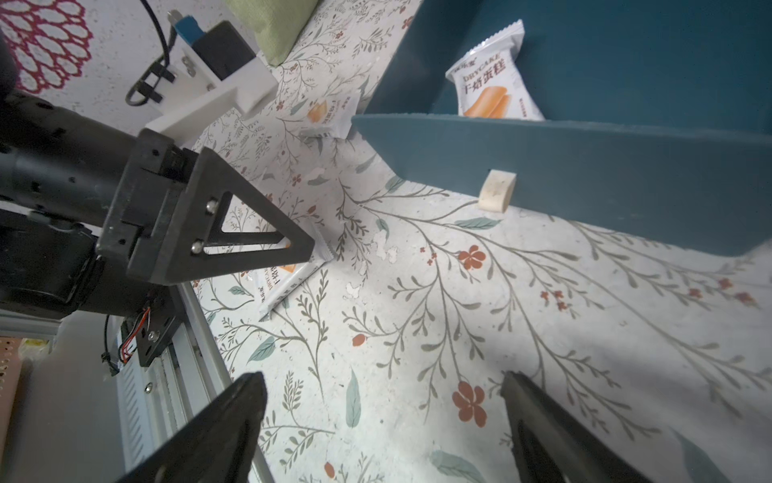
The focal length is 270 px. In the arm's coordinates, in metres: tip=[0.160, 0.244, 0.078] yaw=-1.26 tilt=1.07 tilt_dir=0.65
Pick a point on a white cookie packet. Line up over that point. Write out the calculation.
White cookie packet: pixel (277, 280)
Going straight down, the gripper lands at: (450, 394)
Offset right in the picture ≈ -0.141 m
Offset up in the picture ≈ 0.082 m
Picture right, in the arm's axes = (cos(yaw), sin(yaw)) = (cos(-1.26), sin(-1.26)) = (0.306, -0.952)
Picture up, in the arm's axes = (-sin(yaw), cos(yaw)) = (0.952, 0.306)
Move = offset right × picture right + offset up × picture up = -0.141 × (0.306, -0.952) + 0.082 × (0.952, 0.306) = (0.035, 0.159) m
Target = tip + move = (0.160, 0.244) + (0.035, 0.159) = (0.195, 0.403) m
Distance to move = √(0.035² + 0.159²) = 0.163 m
Lined up already (within 0.02 m)? 0.163 ≥ 0.02, so no
